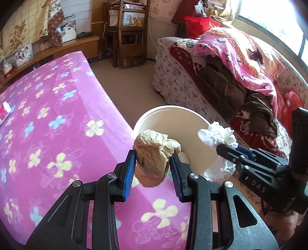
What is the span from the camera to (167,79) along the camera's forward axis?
2.622ft

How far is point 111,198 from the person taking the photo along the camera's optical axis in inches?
2.23

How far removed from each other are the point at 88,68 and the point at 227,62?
1.906 feet

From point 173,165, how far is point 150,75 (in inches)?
49.77

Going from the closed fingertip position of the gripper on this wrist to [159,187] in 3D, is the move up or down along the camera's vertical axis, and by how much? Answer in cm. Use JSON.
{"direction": "down", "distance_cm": 5.5}

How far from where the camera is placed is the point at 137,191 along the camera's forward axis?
14.7 cm

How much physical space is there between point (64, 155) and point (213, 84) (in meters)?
0.585

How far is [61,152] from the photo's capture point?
0.157m

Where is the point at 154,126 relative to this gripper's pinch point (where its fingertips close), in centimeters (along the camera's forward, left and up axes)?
(28.9, -0.9, 3.3)

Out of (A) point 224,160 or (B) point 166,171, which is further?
(A) point 224,160

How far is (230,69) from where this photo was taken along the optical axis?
1.399 feet

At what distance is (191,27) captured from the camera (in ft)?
2.109

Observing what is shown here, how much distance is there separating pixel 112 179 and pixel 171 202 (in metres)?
0.117

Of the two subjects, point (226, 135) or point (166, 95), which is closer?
point (226, 135)

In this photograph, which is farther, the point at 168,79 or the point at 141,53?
the point at 141,53

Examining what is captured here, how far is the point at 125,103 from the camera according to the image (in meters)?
0.898

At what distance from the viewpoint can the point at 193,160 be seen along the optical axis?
1.517ft

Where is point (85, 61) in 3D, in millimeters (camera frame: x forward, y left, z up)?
(389, 285, 271)

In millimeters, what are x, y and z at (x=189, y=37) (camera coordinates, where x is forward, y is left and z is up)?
(703, -292, 690)

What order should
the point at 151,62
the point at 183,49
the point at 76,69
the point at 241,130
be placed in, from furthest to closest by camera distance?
the point at 151,62
the point at 183,49
the point at 241,130
the point at 76,69

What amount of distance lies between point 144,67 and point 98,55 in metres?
0.704

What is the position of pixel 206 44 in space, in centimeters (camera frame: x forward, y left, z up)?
(40.9, -24.6, 36.9)

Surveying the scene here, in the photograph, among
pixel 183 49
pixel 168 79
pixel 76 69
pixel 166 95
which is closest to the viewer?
pixel 76 69

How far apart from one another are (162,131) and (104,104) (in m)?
0.272

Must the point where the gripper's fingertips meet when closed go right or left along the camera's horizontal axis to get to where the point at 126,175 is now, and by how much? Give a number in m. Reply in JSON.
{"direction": "left", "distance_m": 0.017}

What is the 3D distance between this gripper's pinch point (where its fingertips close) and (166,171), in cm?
2.6

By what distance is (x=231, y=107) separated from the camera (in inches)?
17.62
